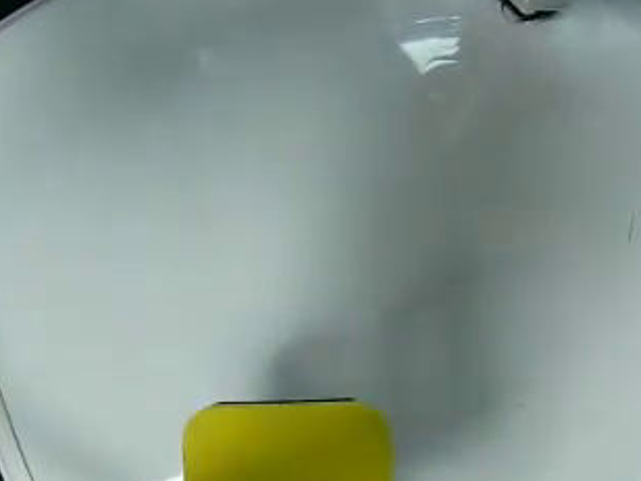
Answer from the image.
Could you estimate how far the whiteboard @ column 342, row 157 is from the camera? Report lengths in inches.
7.9 in.
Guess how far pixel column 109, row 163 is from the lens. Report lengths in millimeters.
Somewhere near 195 mm.
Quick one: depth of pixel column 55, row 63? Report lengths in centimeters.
Around 21.8 cm.
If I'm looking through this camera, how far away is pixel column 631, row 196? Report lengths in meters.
It's 0.209 m away.
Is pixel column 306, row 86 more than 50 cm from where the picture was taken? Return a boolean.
False
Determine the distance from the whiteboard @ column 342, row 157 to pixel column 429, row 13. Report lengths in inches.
About 4.9 in, straight-line.
